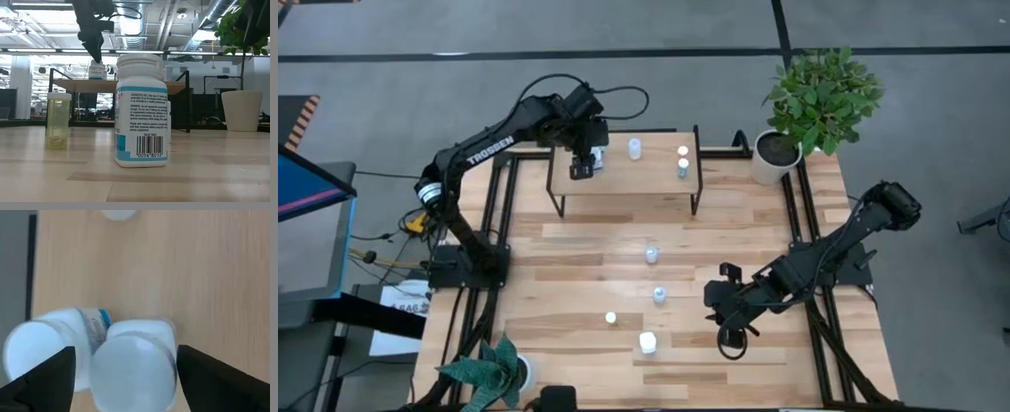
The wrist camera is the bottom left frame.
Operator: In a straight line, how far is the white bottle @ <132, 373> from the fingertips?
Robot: 15 millimetres.
